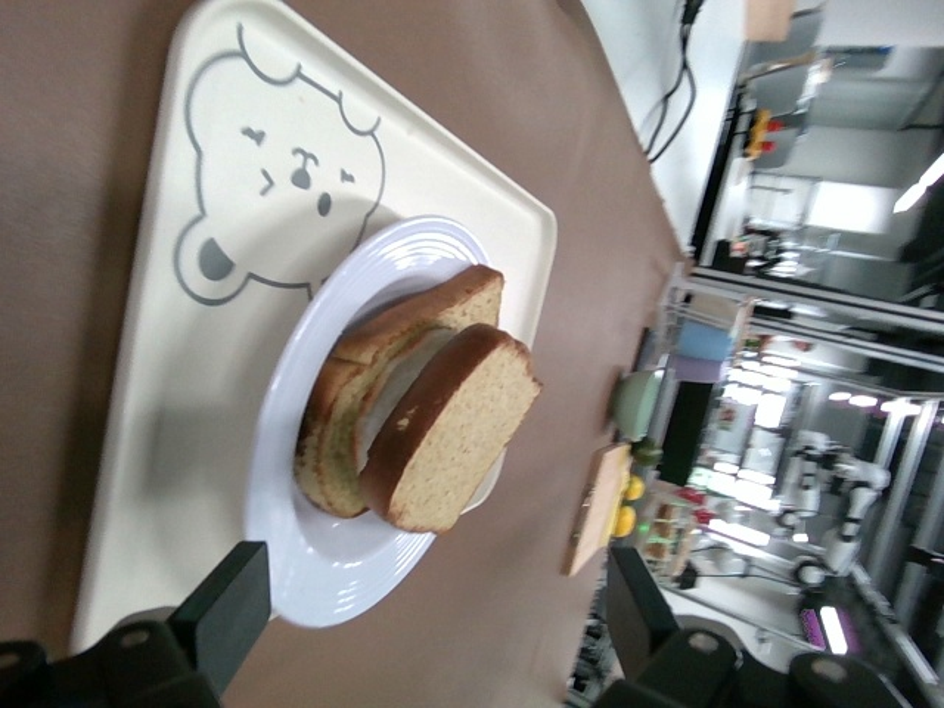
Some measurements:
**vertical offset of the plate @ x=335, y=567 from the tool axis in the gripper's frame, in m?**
The up/down offset of the plate @ x=335, y=567 from the tool axis, in the gripper frame, is 0.058 meters down.

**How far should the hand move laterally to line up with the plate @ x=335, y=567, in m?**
Around 0.064 meters left.

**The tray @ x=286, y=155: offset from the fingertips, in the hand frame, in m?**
About 0.068 meters left, 0.140 meters up and 0.082 meters forward.

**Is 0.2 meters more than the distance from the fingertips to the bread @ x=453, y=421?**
Yes

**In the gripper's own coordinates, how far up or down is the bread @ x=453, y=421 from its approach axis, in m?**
For the arm to point straight at the bread @ x=453, y=421, its up/down shift in the tool frame is 0.027 meters up.

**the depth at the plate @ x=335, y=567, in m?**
The camera is 0.300 meters from the plate @ x=335, y=567.

